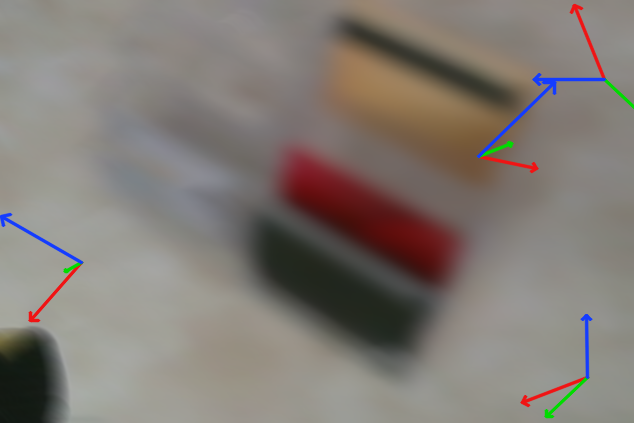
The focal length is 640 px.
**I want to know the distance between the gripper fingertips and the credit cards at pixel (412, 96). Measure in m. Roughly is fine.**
0.18 m.

